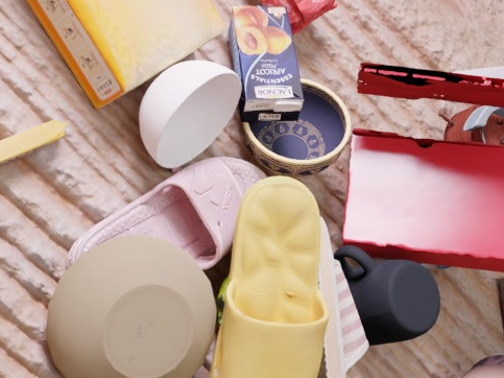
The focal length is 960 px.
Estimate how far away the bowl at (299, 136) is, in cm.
101.2
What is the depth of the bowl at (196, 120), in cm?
92.4
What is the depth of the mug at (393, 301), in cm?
101.3
